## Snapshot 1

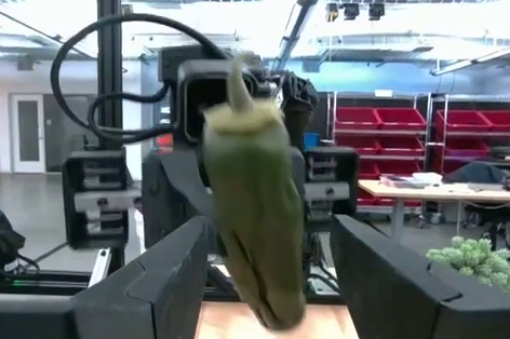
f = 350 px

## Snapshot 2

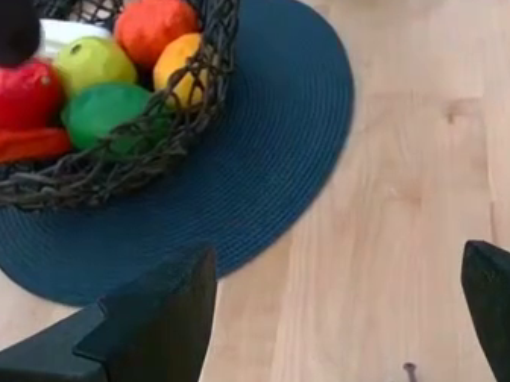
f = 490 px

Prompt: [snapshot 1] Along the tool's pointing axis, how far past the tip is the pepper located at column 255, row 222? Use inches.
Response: 0.2 inches.

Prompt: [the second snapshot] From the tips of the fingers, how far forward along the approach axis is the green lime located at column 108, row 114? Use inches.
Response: 11.1 inches.

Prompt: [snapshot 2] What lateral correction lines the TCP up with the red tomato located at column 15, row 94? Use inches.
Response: Left 9.2 inches.

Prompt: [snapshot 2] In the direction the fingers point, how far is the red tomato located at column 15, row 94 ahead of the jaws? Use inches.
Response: 11.7 inches.

